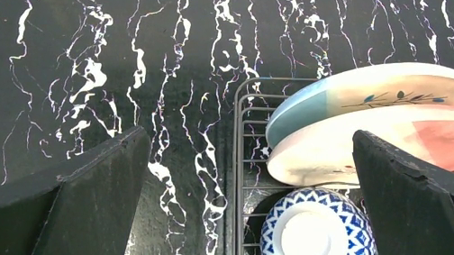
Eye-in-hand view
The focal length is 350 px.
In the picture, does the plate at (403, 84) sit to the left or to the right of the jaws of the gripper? Right.
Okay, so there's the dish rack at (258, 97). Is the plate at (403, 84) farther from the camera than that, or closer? Closer.
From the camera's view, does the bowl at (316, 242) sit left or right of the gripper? Right.
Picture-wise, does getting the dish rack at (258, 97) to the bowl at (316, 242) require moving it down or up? Down.
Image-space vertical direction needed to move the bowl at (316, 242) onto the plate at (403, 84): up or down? Up.
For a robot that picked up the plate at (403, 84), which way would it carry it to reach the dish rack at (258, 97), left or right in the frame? Left.
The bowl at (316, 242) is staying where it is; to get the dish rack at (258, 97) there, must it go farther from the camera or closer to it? Closer.
